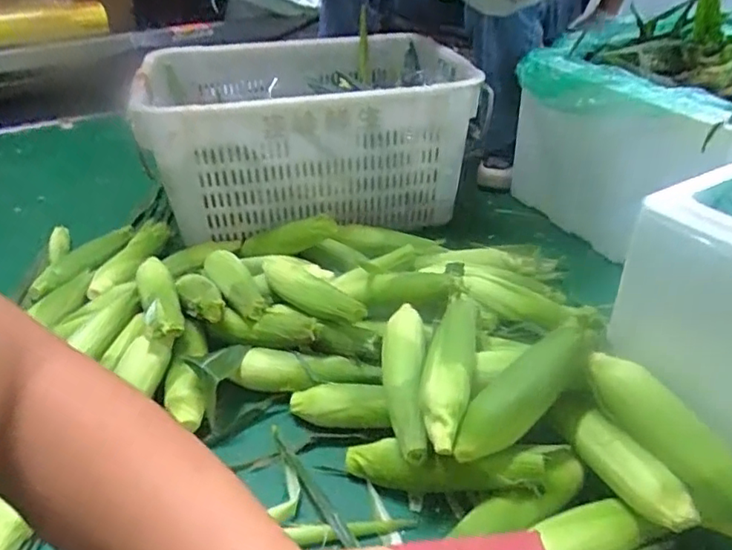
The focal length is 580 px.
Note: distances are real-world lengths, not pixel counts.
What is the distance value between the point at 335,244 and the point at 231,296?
0.24 meters

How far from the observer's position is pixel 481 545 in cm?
40.1

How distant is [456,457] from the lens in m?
0.59

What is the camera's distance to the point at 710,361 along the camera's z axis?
72.9 cm

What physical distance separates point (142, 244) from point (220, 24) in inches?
43.17

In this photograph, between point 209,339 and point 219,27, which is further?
point 219,27

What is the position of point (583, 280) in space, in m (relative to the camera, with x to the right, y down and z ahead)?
(0.382, 0.010, 1.011)

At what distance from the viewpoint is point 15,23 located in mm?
1631

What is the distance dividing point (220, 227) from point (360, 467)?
1.818ft

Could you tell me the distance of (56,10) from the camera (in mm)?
1670

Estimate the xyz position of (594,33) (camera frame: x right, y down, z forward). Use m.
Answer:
(0.374, -0.395, 0.943)

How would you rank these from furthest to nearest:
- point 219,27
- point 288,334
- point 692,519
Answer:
point 219,27 → point 288,334 → point 692,519

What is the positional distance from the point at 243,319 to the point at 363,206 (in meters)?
0.37

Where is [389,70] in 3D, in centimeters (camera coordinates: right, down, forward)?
(5.4, -47.0, 132.9)

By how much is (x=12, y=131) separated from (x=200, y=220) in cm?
94.5

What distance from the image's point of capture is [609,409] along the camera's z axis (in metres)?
0.63

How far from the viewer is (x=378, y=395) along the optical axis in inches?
28.13

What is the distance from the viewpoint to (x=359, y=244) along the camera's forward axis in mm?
1040

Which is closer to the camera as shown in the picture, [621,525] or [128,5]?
[621,525]

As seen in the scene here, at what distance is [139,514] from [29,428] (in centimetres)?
7.0

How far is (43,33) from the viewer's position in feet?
5.43

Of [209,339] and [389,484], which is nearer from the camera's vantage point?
[389,484]

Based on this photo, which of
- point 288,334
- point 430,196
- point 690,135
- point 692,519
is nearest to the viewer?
point 692,519
